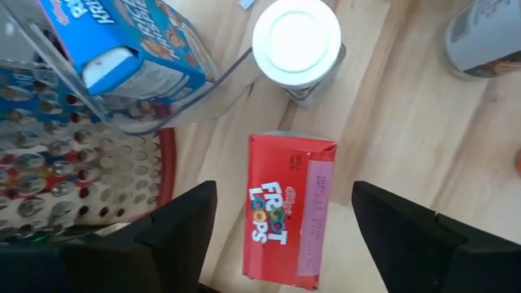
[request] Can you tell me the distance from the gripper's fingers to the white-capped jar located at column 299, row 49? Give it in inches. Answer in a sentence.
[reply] From the end effector fingertips to the white-capped jar located at column 299, row 49 it is 2.9 in.
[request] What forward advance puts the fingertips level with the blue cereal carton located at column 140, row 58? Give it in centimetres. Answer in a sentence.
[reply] Counting only the direction the gripper points, the blue cereal carton located at column 140, row 58 is ahead of the jaw tips by 4.0 cm.
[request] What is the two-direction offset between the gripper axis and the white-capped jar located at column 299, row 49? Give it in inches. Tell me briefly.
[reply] It's 0.3 in right and 2.3 in up.
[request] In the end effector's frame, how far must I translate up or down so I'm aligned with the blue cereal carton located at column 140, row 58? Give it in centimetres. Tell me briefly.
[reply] Move the gripper 5.3 cm up.
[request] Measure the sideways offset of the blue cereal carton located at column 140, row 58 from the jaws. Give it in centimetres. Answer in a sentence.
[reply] The lateral shift required before the jaws line up with the blue cereal carton located at column 140, row 58 is 7.1 cm left.
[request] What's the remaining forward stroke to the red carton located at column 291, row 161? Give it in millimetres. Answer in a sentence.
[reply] In the pointing direction, the distance still to close between the jaws and the red carton located at column 291, row 161 is 16 mm.
